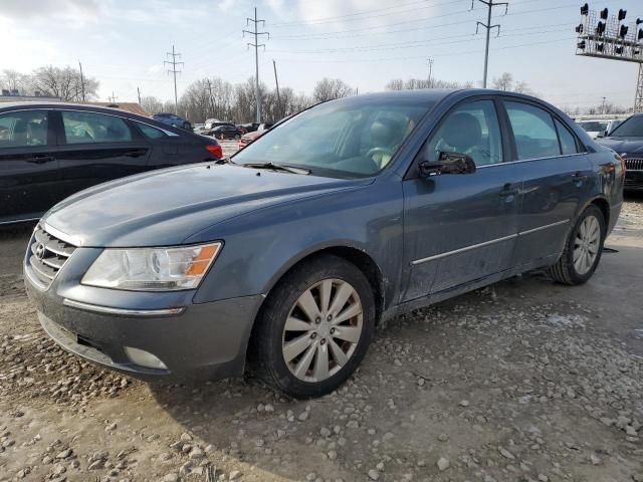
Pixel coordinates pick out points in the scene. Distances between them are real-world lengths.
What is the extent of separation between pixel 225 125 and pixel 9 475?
48.5 meters

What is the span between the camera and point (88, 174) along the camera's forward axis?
5477mm

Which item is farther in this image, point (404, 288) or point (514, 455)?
point (404, 288)

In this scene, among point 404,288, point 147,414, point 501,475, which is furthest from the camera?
point 404,288

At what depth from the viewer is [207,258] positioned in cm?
216

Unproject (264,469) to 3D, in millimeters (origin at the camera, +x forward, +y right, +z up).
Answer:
(2115, -235, -948)

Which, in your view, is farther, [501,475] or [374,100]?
[374,100]

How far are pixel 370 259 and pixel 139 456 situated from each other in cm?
143

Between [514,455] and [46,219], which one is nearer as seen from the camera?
[514,455]

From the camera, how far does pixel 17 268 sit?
4668mm

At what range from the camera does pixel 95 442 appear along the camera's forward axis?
226cm

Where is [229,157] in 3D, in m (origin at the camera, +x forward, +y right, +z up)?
(3.87, -0.70, 0.64)

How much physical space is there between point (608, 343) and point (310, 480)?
2323 mm

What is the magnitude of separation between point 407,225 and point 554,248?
6.13 feet

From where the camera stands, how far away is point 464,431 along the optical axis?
93.6 inches

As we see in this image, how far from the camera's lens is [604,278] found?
4754 millimetres

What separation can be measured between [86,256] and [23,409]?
914 millimetres

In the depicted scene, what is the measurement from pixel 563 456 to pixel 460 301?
1873 millimetres

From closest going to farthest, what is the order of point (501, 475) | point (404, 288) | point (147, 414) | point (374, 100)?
1. point (501, 475)
2. point (147, 414)
3. point (404, 288)
4. point (374, 100)

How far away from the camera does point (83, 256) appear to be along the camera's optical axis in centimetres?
225

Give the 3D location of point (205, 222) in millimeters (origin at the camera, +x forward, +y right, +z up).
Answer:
(2244, -510, 82)

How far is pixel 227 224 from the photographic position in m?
2.24

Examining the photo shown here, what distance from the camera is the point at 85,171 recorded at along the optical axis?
5461 mm
